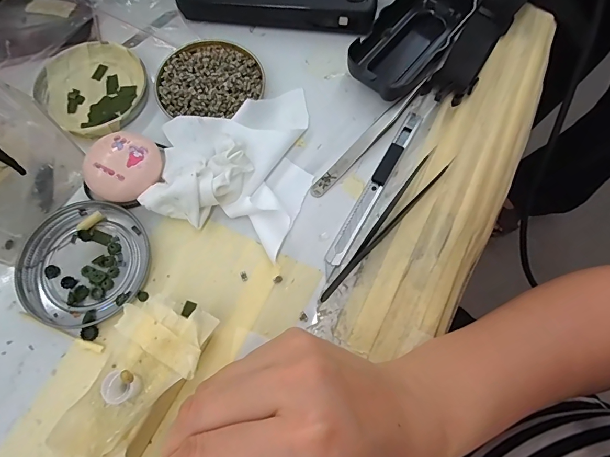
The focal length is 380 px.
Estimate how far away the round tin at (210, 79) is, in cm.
28.6
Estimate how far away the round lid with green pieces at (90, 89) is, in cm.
28.6
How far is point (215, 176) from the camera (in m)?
0.246
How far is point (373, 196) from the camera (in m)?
0.257
